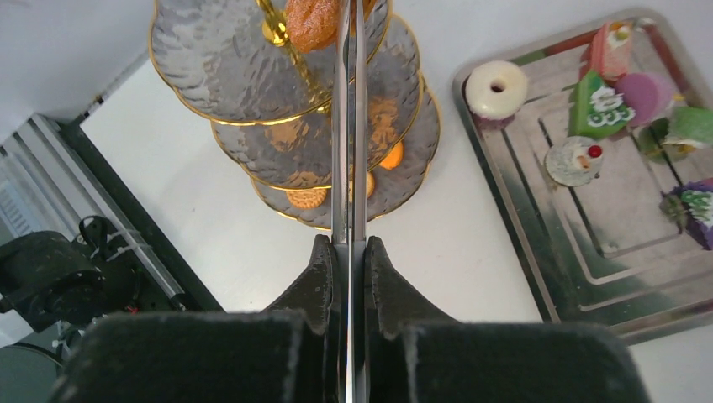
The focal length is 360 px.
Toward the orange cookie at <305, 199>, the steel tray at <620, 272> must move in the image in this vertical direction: up.
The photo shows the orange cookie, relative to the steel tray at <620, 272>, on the left.
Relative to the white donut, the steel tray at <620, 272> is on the right in the image.
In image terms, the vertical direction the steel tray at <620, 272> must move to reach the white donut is up.
